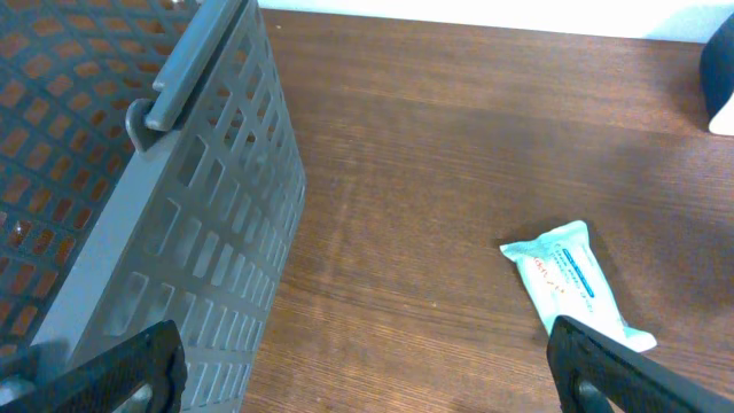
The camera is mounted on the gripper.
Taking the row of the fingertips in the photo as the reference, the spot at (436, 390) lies below it.
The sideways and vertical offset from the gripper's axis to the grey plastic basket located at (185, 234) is 10 centimetres left and 3 centimetres down.
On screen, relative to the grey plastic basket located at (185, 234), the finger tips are lower.
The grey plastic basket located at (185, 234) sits 14 centimetres from the gripper's fingertips.
